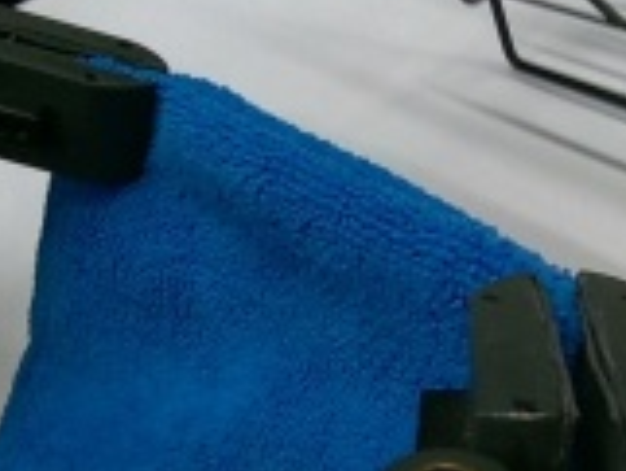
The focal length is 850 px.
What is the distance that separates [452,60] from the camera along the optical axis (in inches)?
13.31

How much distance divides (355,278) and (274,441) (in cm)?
3.7

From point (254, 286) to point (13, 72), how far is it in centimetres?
6.2

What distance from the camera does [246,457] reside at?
0.554 ft

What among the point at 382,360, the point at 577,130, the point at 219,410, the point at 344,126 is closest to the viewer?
the point at 382,360

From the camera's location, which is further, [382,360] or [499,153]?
[499,153]

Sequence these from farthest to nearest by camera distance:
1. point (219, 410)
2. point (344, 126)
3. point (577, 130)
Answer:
1. point (344, 126)
2. point (577, 130)
3. point (219, 410)

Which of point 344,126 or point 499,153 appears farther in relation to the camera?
point 344,126

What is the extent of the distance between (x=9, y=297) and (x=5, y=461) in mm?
139

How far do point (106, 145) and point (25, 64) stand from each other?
21 millimetres

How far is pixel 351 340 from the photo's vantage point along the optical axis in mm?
158

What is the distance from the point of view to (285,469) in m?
0.16

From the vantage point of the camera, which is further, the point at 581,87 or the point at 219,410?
the point at 581,87

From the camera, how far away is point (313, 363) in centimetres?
16.3

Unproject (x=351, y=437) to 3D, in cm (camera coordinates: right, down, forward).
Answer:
(0.7, 3.7, 15.6)

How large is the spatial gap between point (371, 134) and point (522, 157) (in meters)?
0.07

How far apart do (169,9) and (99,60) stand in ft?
0.96

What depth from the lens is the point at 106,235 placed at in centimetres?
18.8

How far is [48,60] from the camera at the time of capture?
18.3 cm

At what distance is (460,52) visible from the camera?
1.117 feet

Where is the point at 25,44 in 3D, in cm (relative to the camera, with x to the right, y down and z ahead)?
(-5.8, -3.9, 19.2)

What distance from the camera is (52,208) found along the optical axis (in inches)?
7.83

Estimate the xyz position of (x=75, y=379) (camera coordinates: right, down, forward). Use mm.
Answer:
(-50, 31, 193)
